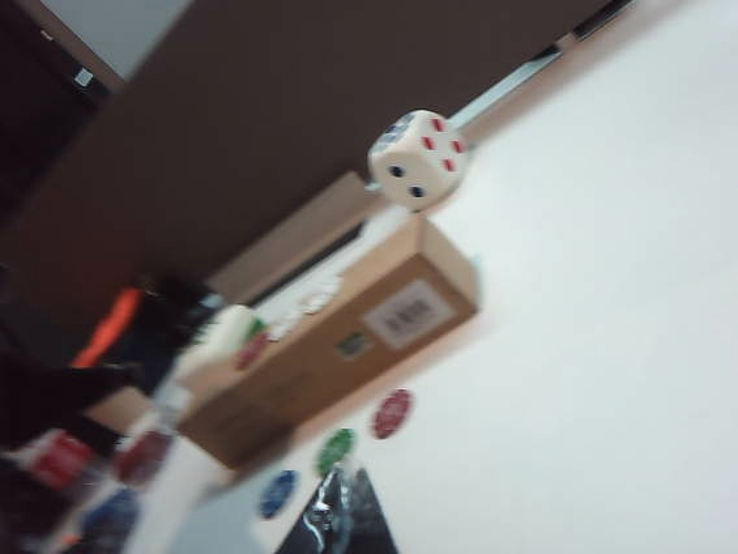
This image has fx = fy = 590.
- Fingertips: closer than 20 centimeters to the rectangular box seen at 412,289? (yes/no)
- No
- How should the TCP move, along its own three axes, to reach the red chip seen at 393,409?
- Left: 0.3 centimeters, down: 24.1 centimeters, forward: 23.3 centimeters
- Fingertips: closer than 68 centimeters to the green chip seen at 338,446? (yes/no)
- Yes
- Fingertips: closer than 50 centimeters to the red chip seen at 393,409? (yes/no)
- Yes
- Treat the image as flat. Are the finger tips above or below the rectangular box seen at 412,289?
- Below
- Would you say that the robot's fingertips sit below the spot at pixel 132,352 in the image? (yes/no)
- Yes
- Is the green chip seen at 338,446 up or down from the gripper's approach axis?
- Down
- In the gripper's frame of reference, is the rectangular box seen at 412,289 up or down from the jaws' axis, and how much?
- Down: 17.3 centimeters
